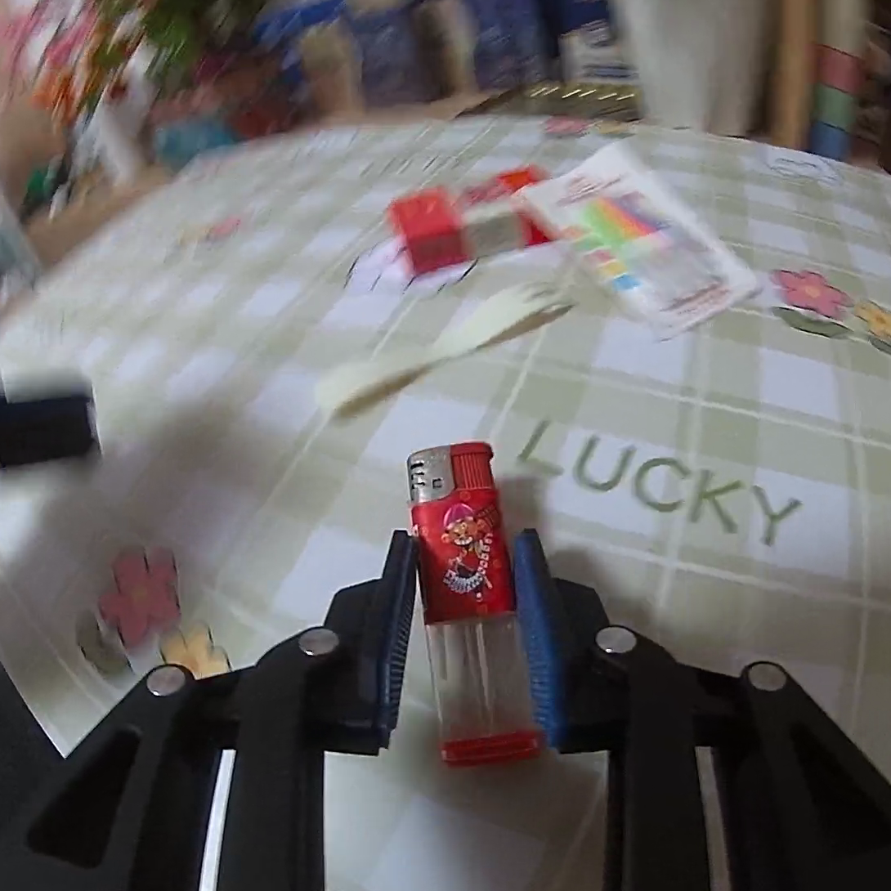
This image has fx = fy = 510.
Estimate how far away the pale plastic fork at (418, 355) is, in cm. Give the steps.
Physical size: about 11.7 cm
Opposite edges: (318, 403), (559, 290)
Size in pixels = sqrt((559 - 318)^2 + (403 - 290)^2) = 266 px
Depth = focal length * physical size / size in pixels = 510 * 11.7 / 266 = 22.4 cm
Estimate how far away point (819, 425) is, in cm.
15.0
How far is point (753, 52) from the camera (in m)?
0.33
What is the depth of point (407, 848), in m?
0.09
